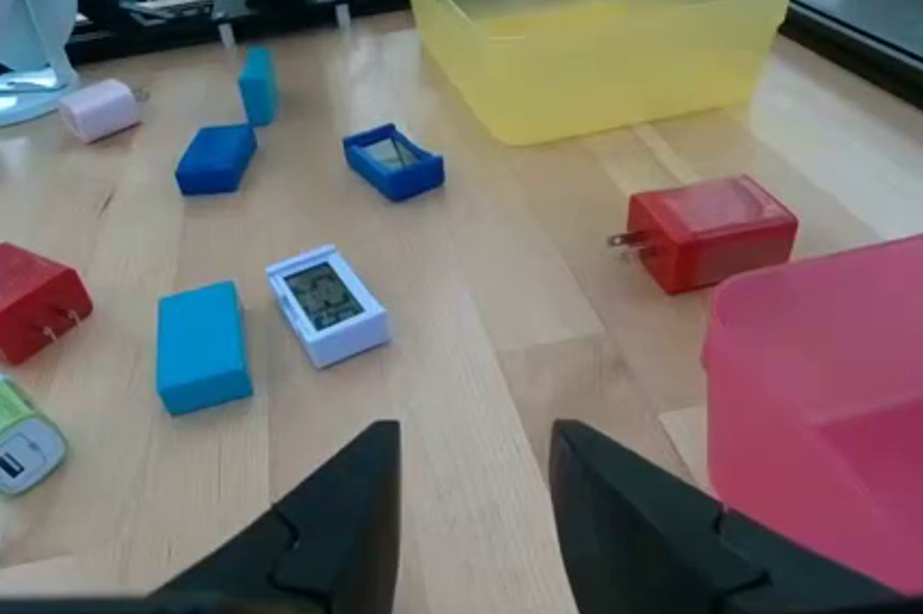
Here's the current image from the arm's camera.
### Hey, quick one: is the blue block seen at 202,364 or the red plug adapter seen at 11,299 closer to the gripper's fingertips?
blue block

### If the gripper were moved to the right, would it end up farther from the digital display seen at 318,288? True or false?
true

